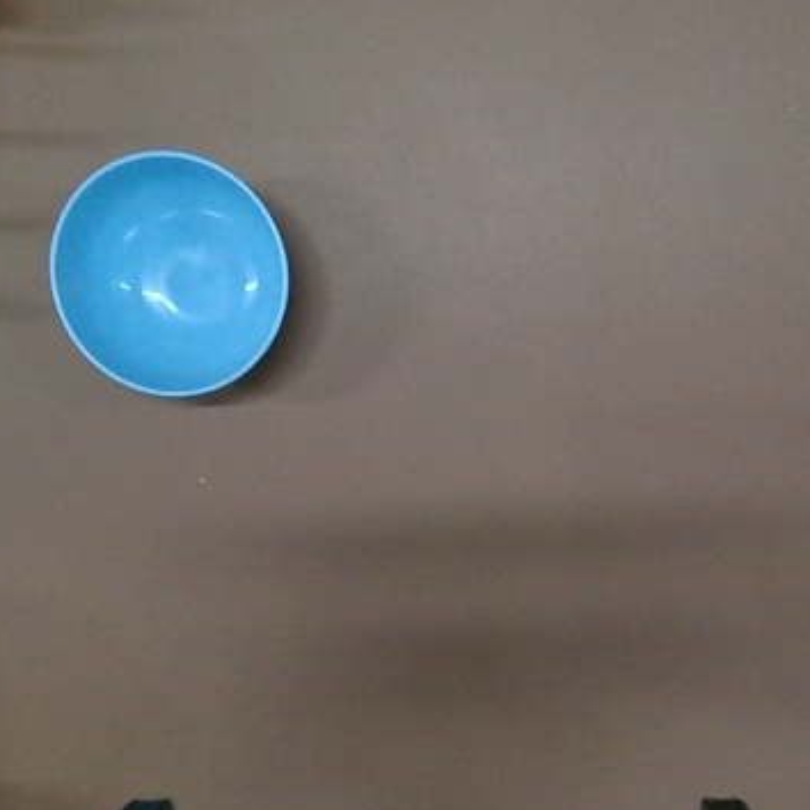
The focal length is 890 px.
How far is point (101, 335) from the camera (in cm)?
51.8
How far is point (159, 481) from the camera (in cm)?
57.0
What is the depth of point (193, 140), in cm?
53.6
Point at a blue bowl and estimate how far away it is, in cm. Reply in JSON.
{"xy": [170, 275], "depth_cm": 53.8}
